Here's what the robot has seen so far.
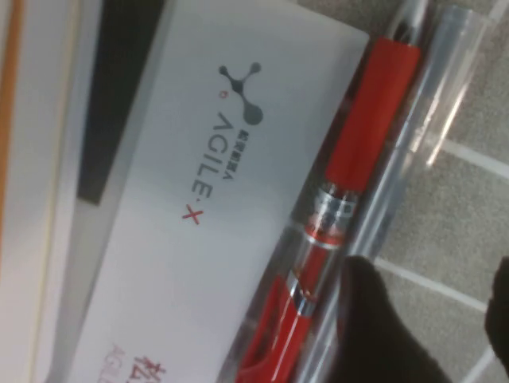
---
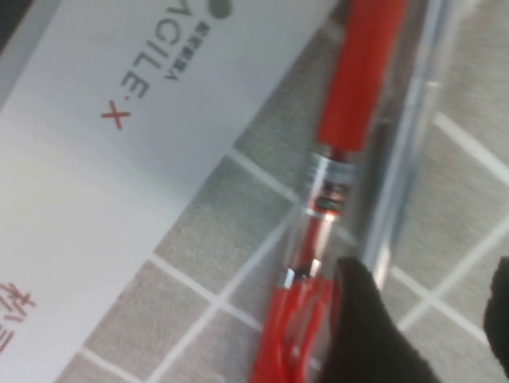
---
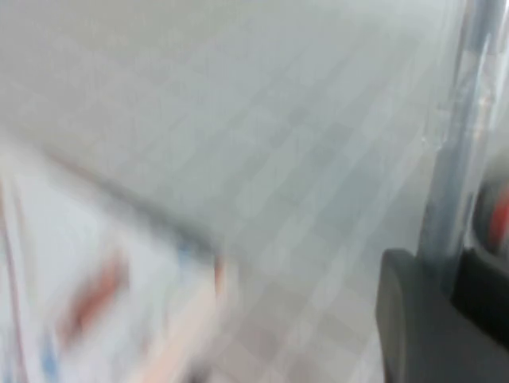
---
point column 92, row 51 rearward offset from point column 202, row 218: 16.0 cm
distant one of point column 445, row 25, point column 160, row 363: point column 445, row 25
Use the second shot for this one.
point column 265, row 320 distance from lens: 14.8 cm
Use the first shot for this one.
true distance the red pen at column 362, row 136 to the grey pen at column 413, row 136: 1.4 cm
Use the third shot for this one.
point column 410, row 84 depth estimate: 52.7 cm
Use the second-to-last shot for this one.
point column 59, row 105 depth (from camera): 12.4 cm
